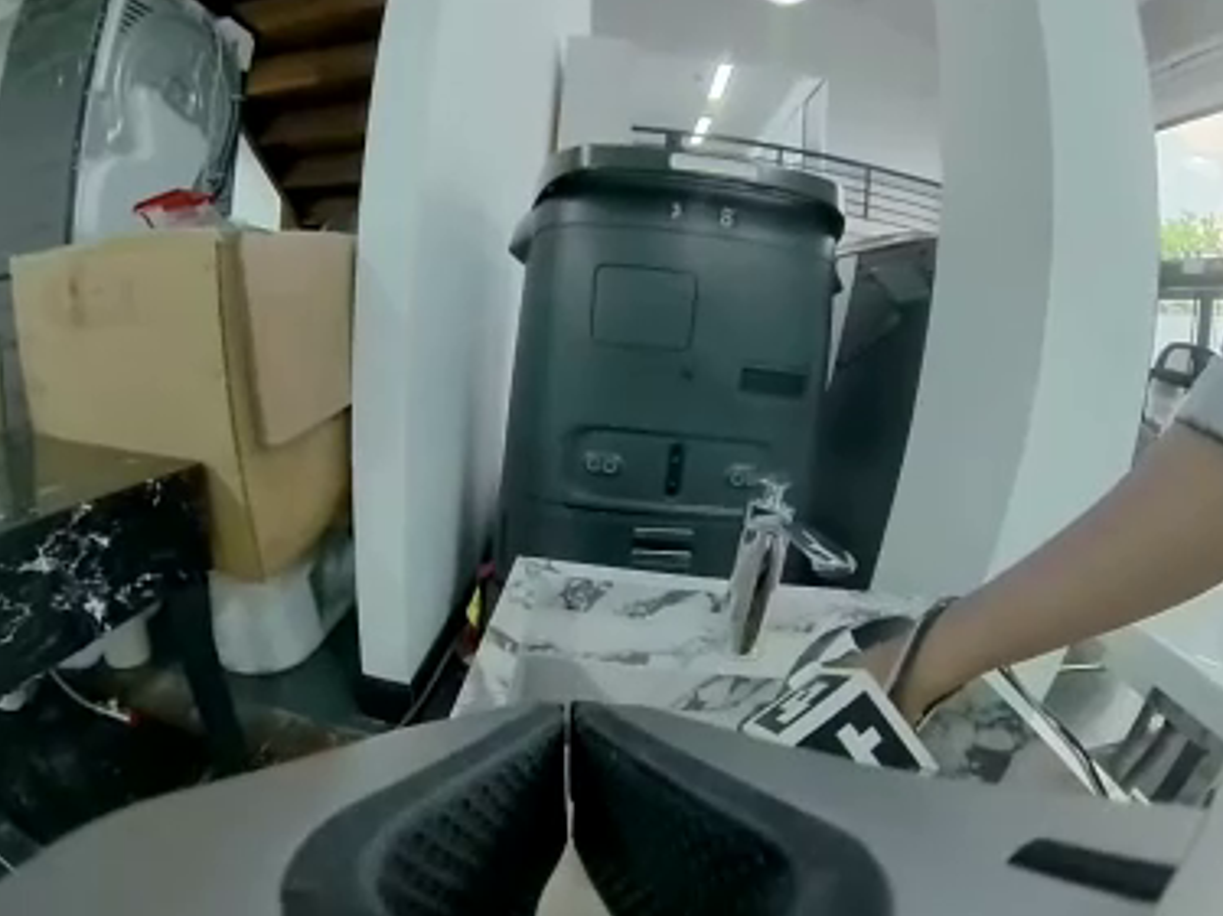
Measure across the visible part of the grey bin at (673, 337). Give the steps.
Physical size ~ 53.4 cm
Opposite edges: (518, 357), (824, 370)
Apparent size = sqrt((824 - 518)**2 + (370 - 357)**2) = 306 px
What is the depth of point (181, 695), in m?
0.80
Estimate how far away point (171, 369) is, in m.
0.52
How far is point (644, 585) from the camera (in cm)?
49.4
